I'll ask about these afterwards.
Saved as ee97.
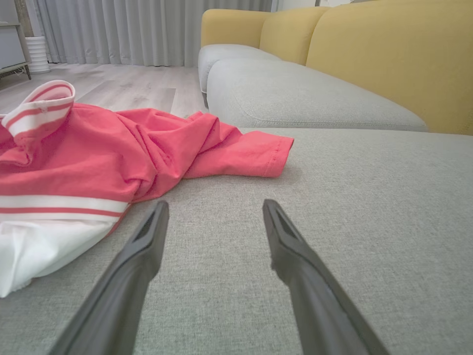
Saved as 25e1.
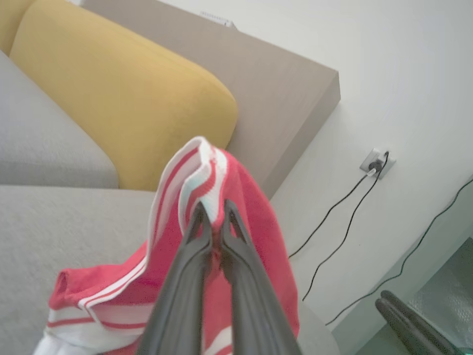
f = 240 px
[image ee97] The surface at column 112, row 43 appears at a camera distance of 2998 mm.
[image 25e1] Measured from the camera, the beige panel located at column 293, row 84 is 772 mm away.
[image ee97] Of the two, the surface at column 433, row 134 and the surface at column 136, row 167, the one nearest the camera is the surface at column 136, row 167.
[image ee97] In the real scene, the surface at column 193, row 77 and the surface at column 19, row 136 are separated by 2752 mm, point to point.
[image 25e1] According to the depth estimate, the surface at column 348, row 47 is 964 mm from the camera.
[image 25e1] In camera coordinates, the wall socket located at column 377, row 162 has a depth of 872 mm.
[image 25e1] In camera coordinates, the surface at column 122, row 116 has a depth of 640 mm.
